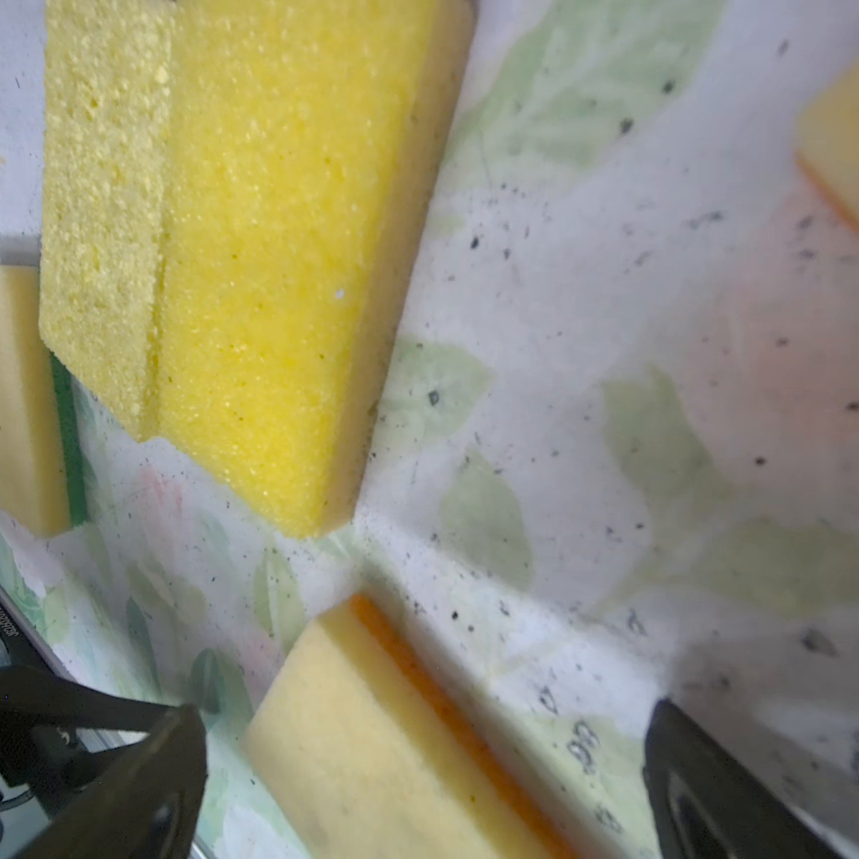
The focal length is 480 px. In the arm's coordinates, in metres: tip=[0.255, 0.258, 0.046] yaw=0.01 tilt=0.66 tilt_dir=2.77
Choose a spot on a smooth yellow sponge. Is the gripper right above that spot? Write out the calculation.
Smooth yellow sponge: at (15, 377)
Spot straight below the gripper: (495, 642)
Offset right in the picture ≈ -0.220 m
Offset up in the picture ≈ 0.053 m
Picture right, in the arm's axes = (cos(yaw), sin(yaw)) = (cos(0.01), sin(0.01)) = (1.000, 0.010)
Picture up, in the arm's axes = (-sin(yaw), cos(yaw)) = (-0.010, 1.000)
Move = offset right × picture right + offset up × picture up = -0.220 × (1.000, 0.010) + 0.053 × (-0.010, 1.000) = (-0.221, 0.051) m
Target = tip + move = (0.255, 0.258) + (-0.221, 0.051) = (0.034, 0.309) m
Distance to move = √((-0.221)² + 0.051²) = 0.227 m
Lined up (within 0.02 m)? 0.227 ≥ 0.02, so no
